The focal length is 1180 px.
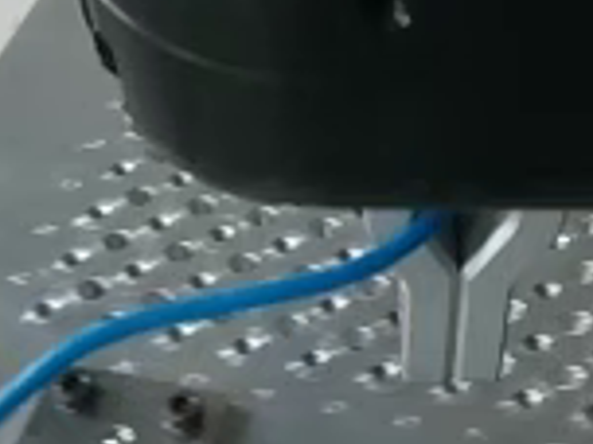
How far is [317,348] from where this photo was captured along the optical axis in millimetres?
335

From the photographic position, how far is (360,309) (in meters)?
0.344

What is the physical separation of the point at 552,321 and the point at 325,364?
0.067 m

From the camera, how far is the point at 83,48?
433mm

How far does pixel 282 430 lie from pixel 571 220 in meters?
0.118

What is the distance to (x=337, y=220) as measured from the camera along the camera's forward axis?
371 mm

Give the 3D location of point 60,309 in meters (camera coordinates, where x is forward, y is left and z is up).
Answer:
(0.348, 0.069, -0.026)

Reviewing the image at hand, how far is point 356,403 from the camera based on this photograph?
0.322 metres

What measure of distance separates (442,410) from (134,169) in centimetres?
13.4

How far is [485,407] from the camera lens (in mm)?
319

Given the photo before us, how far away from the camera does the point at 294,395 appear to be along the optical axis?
324 millimetres

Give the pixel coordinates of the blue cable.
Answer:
[165,317]

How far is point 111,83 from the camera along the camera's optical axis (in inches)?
16.50

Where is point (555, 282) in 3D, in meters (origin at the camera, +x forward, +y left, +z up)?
(0.349, -0.077, -0.018)
